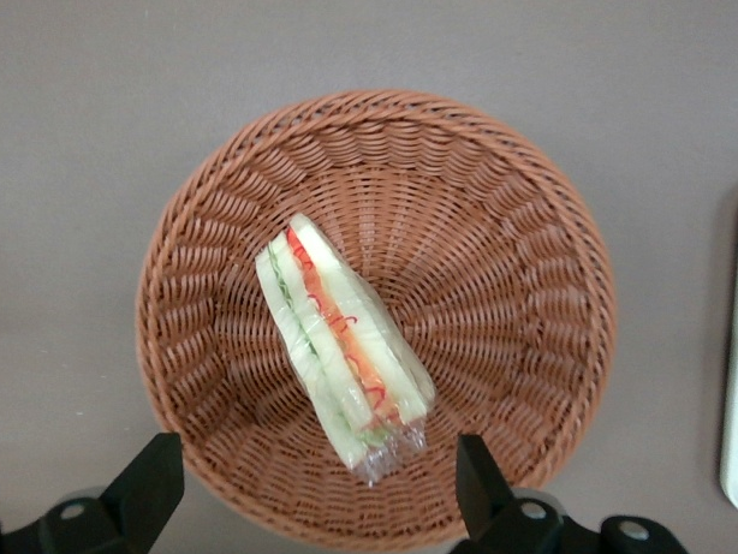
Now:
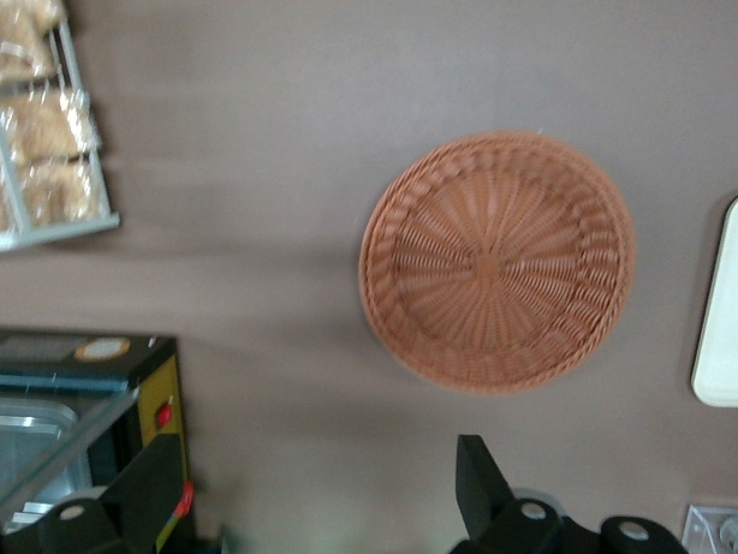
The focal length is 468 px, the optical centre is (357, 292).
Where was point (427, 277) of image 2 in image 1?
[277, 354]
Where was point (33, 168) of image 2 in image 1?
out of view
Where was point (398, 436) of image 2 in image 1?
out of view
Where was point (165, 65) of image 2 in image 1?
out of view
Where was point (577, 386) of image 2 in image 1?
hidden
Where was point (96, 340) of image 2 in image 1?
out of view
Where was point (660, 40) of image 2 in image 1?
out of view
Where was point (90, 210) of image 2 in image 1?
out of view
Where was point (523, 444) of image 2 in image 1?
out of view
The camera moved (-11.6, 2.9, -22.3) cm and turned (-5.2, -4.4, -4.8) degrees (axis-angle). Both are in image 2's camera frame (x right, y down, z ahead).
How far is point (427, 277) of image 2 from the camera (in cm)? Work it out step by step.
Same point in image 1: (277, 354)
Lens distortion: small
With the camera's turn undone = (277, 354) rotated by (5.2, 4.4, 4.8) degrees = (311, 306)
Parallax in x = 311 - 427 = -116 px
Pixels from centre = 311 - 357 = -46 px
Depth = (focal length * move right - pixels from centre * move ahead) / parallax = (468 * (-11.6) - (-46) * (-22.3)) / (-116) = (-5428.8 - 1025.8) / (-116) = -6454.6 / (-116) = 55.6 cm
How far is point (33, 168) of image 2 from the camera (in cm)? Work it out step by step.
Same point in image 1: out of view, so can't triangulate
Depth by eye ≈ 51.3 cm
